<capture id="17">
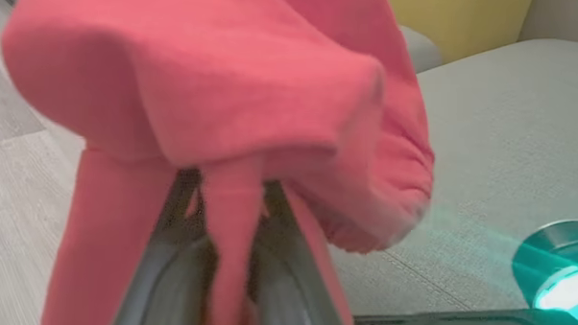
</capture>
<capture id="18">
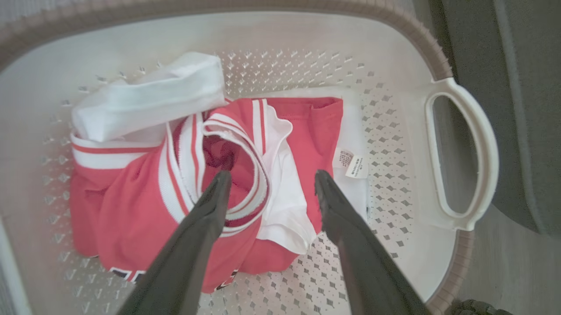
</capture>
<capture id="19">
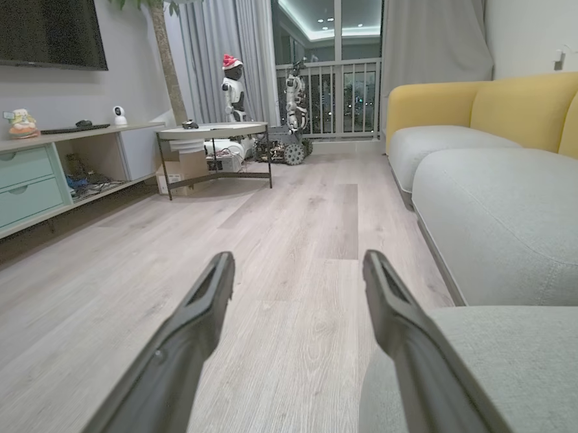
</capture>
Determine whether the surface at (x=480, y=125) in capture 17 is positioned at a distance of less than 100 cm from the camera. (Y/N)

Y

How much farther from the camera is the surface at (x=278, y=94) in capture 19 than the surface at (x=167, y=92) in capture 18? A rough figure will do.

351 cm

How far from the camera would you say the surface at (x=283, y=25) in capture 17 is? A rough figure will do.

10 cm

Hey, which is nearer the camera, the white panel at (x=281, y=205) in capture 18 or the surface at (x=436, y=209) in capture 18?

the surface at (x=436, y=209) in capture 18

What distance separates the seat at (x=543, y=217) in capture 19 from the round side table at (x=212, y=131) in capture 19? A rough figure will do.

187 cm

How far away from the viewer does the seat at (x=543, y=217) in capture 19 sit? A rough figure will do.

64 cm

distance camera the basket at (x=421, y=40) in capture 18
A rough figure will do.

14 cm

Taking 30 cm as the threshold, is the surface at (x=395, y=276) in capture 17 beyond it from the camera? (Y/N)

Y

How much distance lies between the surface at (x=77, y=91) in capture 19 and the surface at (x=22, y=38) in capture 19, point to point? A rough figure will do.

44 cm

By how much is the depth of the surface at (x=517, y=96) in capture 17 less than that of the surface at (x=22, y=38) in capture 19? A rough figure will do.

82 cm

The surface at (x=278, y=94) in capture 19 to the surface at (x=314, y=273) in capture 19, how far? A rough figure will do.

292 cm

